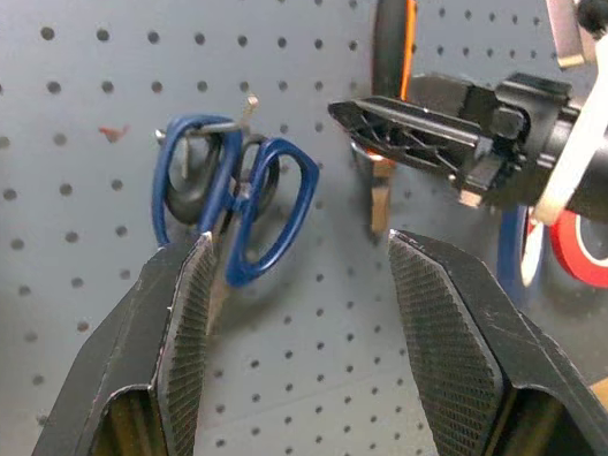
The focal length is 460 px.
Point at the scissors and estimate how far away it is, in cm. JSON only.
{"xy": [219, 199], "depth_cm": 22.4}
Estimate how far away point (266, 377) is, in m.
0.309
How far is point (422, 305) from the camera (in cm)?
8.8
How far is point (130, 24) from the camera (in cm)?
23.1
